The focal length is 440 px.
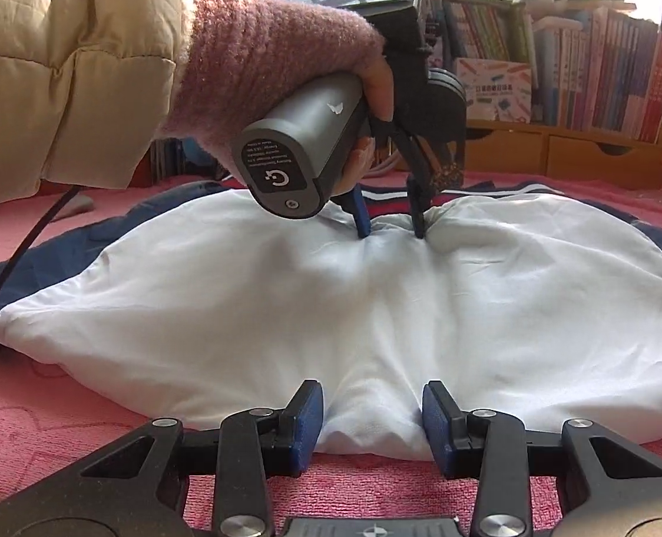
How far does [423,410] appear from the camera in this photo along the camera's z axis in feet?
0.42

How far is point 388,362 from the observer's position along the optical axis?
0.509 feet

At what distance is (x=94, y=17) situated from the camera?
0.11m

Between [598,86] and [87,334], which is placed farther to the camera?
[598,86]

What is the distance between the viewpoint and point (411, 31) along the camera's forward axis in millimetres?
197

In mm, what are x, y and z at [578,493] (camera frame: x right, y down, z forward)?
(43, 39, 61)

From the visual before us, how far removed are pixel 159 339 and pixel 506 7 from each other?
0.70m

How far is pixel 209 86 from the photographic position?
0.456 feet

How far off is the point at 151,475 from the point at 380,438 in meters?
0.08

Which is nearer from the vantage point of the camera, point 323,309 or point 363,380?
point 363,380

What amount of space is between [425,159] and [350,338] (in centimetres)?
14.0

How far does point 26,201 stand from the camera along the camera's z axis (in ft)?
2.04

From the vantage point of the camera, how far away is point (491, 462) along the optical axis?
0.07 m

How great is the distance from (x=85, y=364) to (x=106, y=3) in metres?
0.13

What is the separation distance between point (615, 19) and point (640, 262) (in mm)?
587

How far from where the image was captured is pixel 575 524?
4.8 cm

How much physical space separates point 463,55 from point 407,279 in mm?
559

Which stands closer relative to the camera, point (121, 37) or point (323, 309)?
point (121, 37)

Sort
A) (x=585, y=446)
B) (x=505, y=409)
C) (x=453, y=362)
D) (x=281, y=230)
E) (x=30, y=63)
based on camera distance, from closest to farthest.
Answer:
(x=585, y=446) → (x=30, y=63) → (x=505, y=409) → (x=453, y=362) → (x=281, y=230)

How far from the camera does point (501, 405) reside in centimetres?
13.3

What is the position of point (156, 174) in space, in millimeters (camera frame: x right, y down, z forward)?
(-273, -148, 643)

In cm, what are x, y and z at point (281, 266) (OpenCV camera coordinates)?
(-2.6, -0.1, 22.8)

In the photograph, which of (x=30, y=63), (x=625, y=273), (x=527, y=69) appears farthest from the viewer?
(x=527, y=69)
